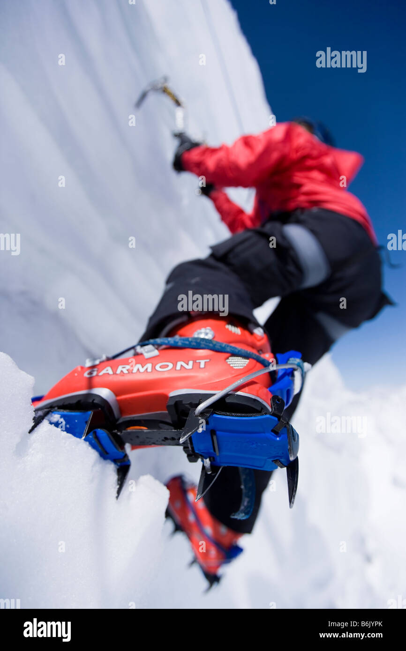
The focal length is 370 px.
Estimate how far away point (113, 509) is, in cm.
79.2
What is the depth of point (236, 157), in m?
1.221
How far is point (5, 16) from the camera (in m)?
1.267
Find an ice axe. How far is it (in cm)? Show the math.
Position in the image: (171, 96)
Edges: (150, 83), (184, 129)
Apparent size = sqrt((184 - 150)^2 + (129 - 83)^2) = 57 px
Physical size ≈ 30.5 cm
Depth = focal length * physical size / apparent size = 370 * 30.5 / 57 = 198.0 cm
